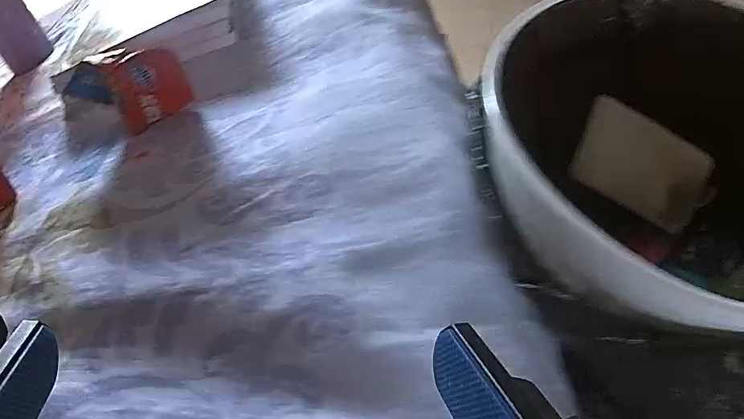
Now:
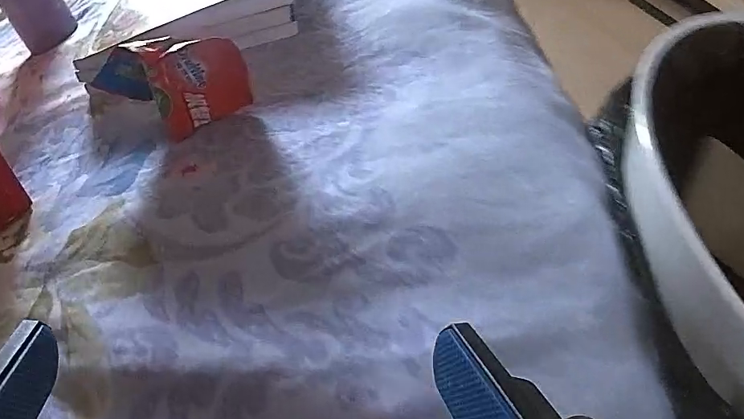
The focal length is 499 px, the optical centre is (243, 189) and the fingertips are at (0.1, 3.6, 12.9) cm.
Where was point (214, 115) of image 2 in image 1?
[164, 112]
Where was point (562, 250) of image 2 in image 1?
[416, 183]
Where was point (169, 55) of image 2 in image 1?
[123, 63]
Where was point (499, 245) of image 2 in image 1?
[367, 183]
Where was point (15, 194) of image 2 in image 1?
[4, 188]
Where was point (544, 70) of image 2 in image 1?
[433, 51]
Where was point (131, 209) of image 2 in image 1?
[96, 189]
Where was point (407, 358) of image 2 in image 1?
[294, 269]
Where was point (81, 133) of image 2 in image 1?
[58, 137]
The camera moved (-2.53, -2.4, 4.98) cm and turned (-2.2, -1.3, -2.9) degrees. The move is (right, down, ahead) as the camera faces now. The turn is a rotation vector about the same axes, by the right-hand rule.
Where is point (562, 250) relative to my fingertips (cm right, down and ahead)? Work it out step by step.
Same point in image 1: (416, 183)
Lens distortion: too large to triangulate
Depth by eye ≈ 12.8 cm
Right of the camera ≈ 9.6 cm
Down from the camera ≈ 1.8 cm
From the fingertips = (right, down, depth) − fingertips = (9.6, 1.8, 12.8) − (0.1, 3.6, 12.9) = (9.5, -1.8, -0.1) cm
Between the fingers? no
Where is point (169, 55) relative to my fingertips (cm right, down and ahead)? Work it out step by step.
Same point in image 1: (123, 63)
Lens distortion: too large to triangulate
Depth by eye ≈ 23.0 cm
Right of the camera ≈ -3.6 cm
Down from the camera ≈ -6.4 cm
From the fingertips = (right, down, depth) − fingertips = (-3.6, -6.4, 23.0) − (0.1, 3.6, 12.9) = (-3.7, -10.0, 10.1) cm
Between the fingers? no
